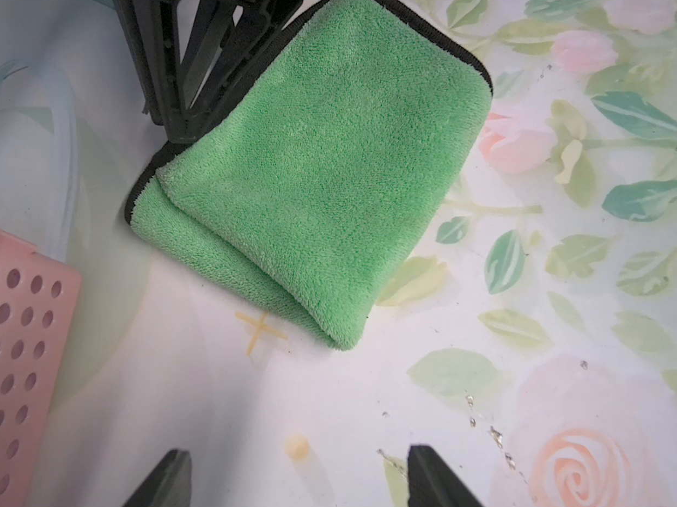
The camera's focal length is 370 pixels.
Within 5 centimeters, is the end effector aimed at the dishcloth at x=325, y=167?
yes
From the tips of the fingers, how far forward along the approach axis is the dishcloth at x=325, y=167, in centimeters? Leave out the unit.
13.7
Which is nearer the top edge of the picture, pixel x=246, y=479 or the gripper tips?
the gripper tips
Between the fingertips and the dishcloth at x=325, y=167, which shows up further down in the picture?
the fingertips
